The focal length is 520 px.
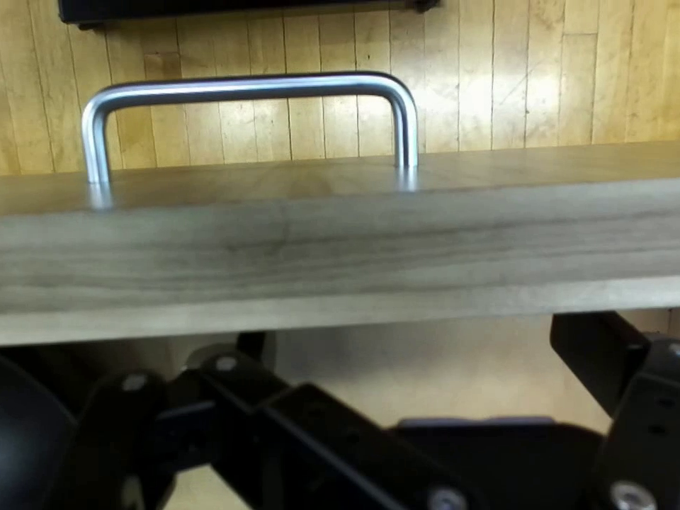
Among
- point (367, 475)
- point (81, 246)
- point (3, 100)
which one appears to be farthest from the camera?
point (3, 100)

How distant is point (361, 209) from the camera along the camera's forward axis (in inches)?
3.95

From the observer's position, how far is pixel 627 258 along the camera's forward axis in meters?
0.108

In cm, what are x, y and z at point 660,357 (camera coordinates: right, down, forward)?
(6.8, 2.2, 11.3)

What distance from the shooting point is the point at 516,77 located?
34.86 inches

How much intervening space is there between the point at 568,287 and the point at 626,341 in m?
0.023

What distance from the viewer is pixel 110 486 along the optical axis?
77 mm

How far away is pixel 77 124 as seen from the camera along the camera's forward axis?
0.855 metres

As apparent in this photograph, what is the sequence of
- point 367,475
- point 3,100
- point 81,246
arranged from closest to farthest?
point 367,475 → point 81,246 → point 3,100

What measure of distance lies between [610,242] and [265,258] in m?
0.069

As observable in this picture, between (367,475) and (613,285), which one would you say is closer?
(367,475)

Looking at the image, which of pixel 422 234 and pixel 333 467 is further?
pixel 422 234

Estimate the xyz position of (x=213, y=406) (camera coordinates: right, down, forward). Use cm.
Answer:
(-2.6, 3.1, 10.5)

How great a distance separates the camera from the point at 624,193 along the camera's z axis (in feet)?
0.340

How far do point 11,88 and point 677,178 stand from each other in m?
0.991

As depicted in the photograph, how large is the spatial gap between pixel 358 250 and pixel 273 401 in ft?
0.108

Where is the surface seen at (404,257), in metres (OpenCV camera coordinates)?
(0.013, 0.000, 0.103)

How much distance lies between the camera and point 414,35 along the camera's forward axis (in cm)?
86.1

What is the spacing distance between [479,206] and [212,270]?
5.4 cm

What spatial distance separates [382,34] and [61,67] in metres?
0.536

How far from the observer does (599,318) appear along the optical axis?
137 mm

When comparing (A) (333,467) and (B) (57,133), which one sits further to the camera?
(B) (57,133)

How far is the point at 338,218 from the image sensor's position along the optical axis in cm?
10.0
